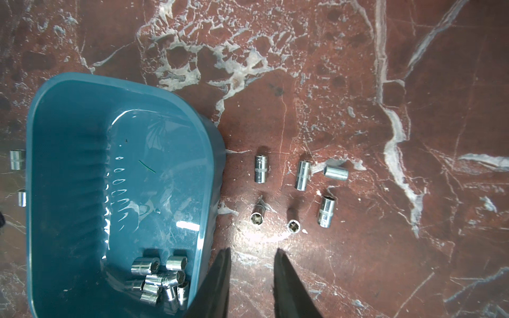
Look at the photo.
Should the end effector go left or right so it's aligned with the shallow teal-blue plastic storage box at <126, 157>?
left

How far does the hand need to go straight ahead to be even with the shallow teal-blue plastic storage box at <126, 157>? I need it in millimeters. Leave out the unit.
123

